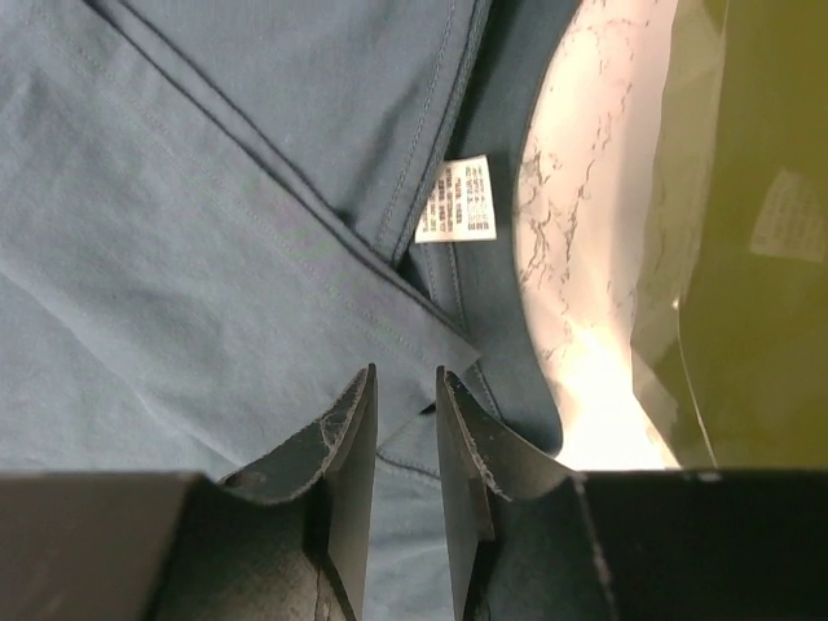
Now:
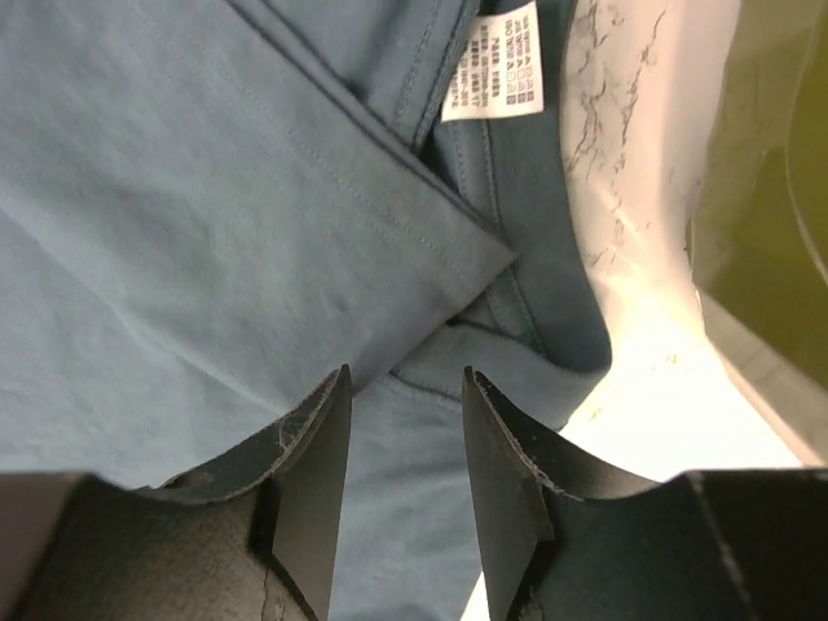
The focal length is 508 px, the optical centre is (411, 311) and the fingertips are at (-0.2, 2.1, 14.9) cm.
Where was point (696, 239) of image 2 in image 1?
[633, 338]
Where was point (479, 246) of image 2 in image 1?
[449, 344]
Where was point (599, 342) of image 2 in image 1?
[552, 425]
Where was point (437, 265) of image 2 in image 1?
[414, 361]
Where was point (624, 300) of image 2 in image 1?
[574, 390]
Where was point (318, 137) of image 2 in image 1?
[313, 255]
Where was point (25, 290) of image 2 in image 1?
[55, 371]
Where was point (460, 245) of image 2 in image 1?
[433, 343]
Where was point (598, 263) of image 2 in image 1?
[550, 358]
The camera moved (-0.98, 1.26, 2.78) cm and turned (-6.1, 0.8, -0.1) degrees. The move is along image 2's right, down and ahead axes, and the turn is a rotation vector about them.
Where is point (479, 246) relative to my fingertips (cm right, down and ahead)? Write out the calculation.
Match in image 1: (449, 344)
Lens distortion: small
Corrected for the turn = (449, 344) rotated by (6.1, -0.8, 0.1) degrees = (442, 290)
Parallax in y = 290 - 246 = 44 px
Pixels from centre = 290 - 311 = -21 px
Depth = (focal length * move down - pixels from centre * move ahead) / parallax = (508 * 1.26 - (-21) * 2.78) / 44 = (640.08 - (-58.38)) / 44 = 698.46 / 44 = 15.9 cm
Right of the camera = (x - centre x) * depth / focal length = (479 - 411) * 15.9 / 508 = 2.1 cm
Down from the camera = (y - centre y) * depth / focal length = (246 - 311) * 15.9 / 508 = -2.0 cm
From the fingertips = (right, down, depth) - fingertips = (2.1, -2.0, 15.9) - (-0.2, 2.1, 14.9) = (2.3, -4.1, 1.0) cm
Is that point where the fingertips would close? no
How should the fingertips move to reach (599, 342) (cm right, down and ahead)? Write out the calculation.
Match in image 1: (552, 425)
Lens distortion: small
Corrected for the turn = (552, 425) rotated by (6.1, -0.8, 0.1) degrees = (542, 369)
Parallax in x = 542 - 599 = -57 px
Pixels from centre = 542 - 411 = 131 px
Depth = (focal length * move right - pixels from centre * move ahead) / parallax = (508 * (-0.98) - 131 * 2.78) / (-57) = (-497.84 - 364.18) / (-57) = -862.02 / (-57) = 15.1 cm
Right of the camera = (x - centre x) * depth / focal length = (599 - 411) * 15.1 / 508 = 5.6 cm
Down from the camera = (y - centre y) * depth / focal length = (342 - 311) * 15.1 / 508 = 0.9 cm
From the fingertips = (right, down, depth) - fingertips = (5.6, 0.9, 15.1) - (-0.2, 2.1, 14.9) = (5.8, -1.2, 0.2) cm
Is that point where the fingertips would close? no
